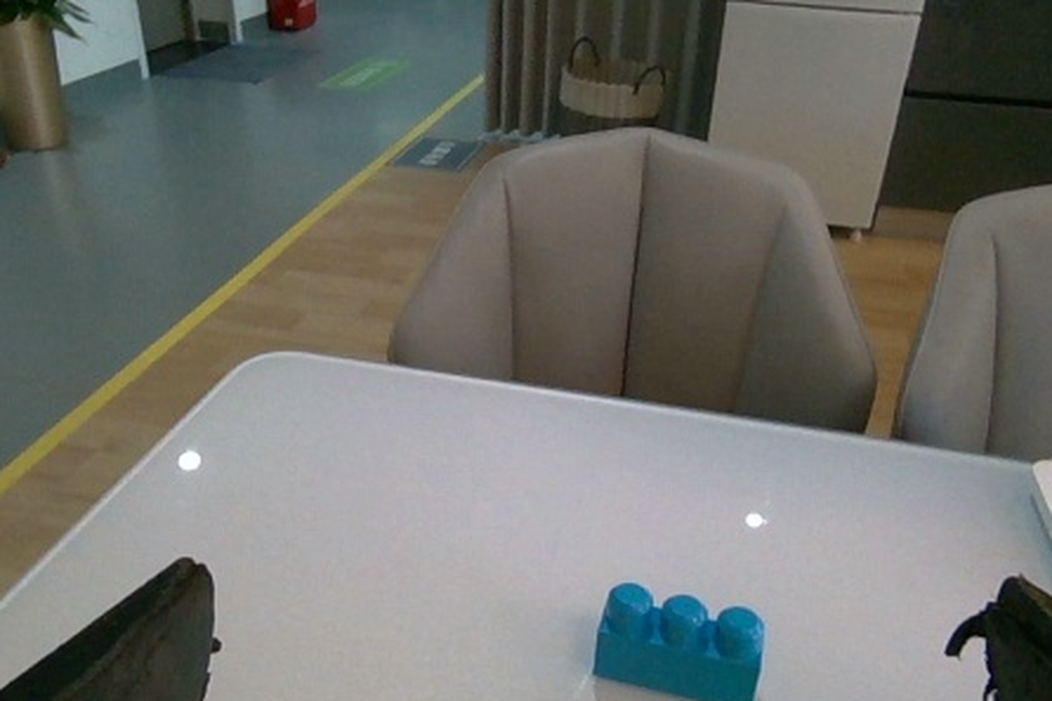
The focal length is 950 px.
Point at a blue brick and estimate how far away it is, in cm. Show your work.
Location: (680, 650)
Endpoints: (599, 627), (760, 663)
Apparent span = sqrt((760 - 599)^2 + (663 - 627)^2) = 165 px
Real span ≈ 9.3 cm
Distance from the camera = focal length * real span / apparent span = 950 * 9.3 / 165 = 53.5 cm
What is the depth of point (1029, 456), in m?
0.92
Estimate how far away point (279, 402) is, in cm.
85.3
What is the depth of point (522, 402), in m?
0.87
